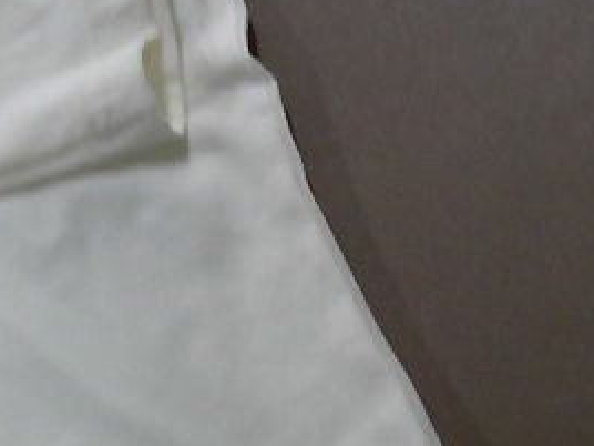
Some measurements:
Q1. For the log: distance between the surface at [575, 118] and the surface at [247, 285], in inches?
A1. approximately 3.5 in

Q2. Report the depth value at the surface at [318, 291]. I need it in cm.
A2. approximately 25.0 cm

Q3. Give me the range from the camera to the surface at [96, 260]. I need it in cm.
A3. approximately 27.4 cm

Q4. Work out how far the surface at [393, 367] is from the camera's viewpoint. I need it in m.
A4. approximately 0.239 m

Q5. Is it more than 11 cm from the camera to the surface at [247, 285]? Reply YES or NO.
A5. YES

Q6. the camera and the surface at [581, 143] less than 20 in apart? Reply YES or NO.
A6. YES

